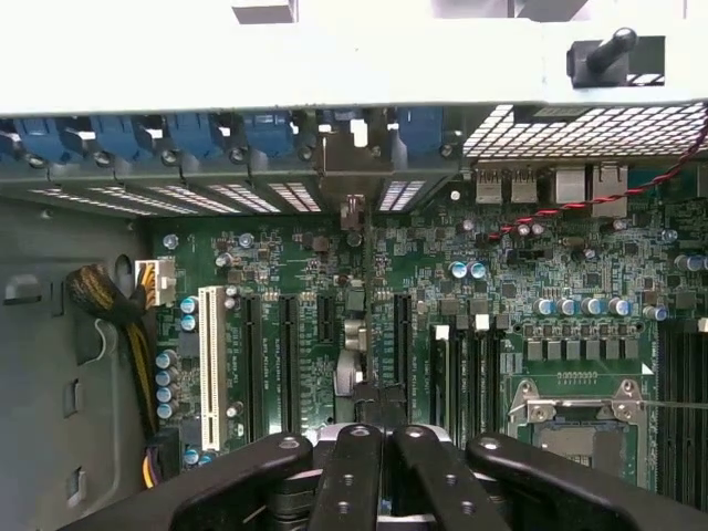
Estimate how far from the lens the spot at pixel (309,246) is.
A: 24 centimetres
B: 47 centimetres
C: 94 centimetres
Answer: A: 24 centimetres
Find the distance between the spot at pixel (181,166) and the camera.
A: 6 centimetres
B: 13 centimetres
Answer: B: 13 centimetres
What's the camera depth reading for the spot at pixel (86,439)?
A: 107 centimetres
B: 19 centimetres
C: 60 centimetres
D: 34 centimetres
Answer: B: 19 centimetres
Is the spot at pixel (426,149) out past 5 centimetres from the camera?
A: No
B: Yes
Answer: B: Yes
